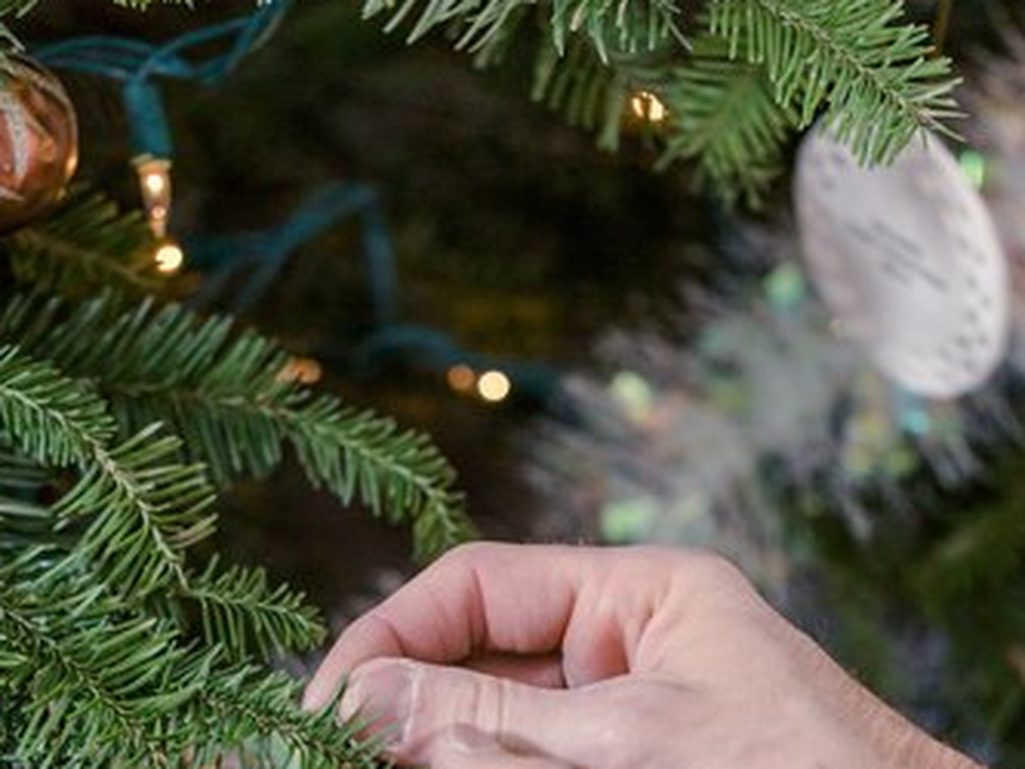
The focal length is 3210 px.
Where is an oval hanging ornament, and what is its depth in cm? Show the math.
Pixel: (906, 262)
Opposite edges: (820, 130), (980, 386)
Size in the image = √((980 - 820)² + (386 - 130)²) = 302 px
True size ≈ 8.0 cm
Depth = focal length × true size / size in the image = 3210 × 8.0 / 302 = 85.0 cm
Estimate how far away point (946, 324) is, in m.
0.849
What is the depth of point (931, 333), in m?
0.856
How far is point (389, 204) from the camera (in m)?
0.962
